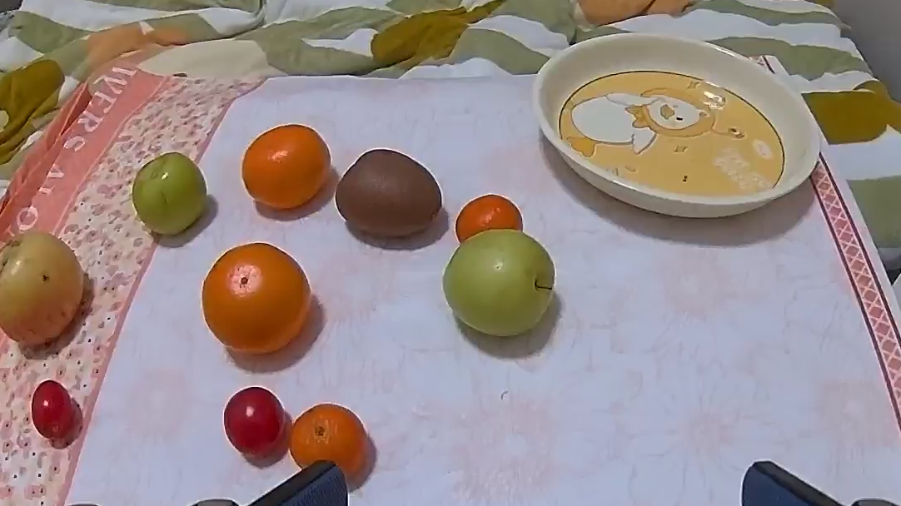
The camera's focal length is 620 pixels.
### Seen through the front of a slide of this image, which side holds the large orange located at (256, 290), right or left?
left

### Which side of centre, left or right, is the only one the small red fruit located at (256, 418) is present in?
left

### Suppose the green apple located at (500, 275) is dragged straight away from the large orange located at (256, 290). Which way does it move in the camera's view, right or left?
right

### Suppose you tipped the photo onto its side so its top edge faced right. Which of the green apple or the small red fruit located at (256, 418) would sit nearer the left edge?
the small red fruit

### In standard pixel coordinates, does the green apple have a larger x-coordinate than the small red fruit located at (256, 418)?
yes

